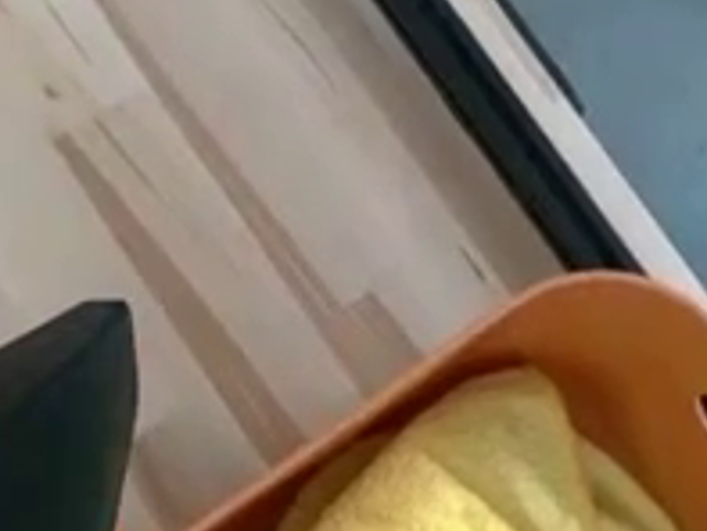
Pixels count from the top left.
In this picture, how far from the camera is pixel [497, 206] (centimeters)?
roughly 47.7 centimeters
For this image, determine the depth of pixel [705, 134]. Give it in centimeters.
roughly 145.2 centimeters
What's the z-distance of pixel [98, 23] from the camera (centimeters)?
roughly 46.4 centimeters
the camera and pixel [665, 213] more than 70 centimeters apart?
yep
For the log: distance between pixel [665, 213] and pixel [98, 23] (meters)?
roughly 1.079 meters
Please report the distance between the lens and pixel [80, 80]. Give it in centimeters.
roughly 46.0 centimeters
